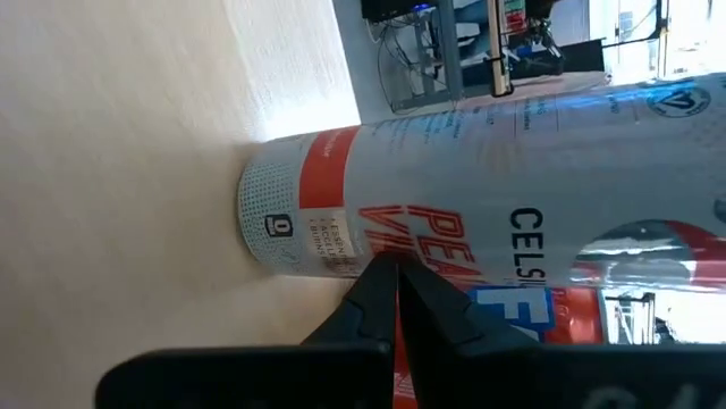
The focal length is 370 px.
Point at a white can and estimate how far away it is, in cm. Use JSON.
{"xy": [553, 191], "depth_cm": 9.0}
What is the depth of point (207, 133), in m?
0.123
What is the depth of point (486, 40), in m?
2.717
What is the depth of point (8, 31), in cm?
7.8
